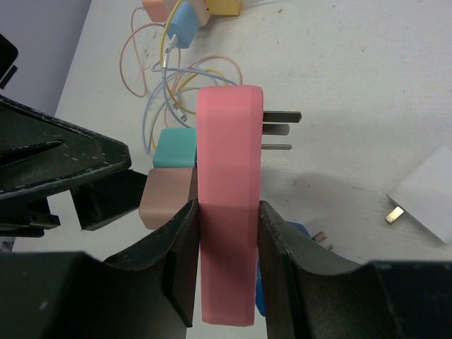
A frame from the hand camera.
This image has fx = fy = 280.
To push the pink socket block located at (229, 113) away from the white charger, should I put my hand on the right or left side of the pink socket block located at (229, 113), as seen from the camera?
Right.
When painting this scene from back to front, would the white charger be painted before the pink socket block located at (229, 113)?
Yes.
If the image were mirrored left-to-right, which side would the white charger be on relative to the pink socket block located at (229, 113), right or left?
Left.
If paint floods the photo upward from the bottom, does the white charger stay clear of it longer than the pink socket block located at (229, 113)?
No.
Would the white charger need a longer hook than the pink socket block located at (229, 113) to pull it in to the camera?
Yes.
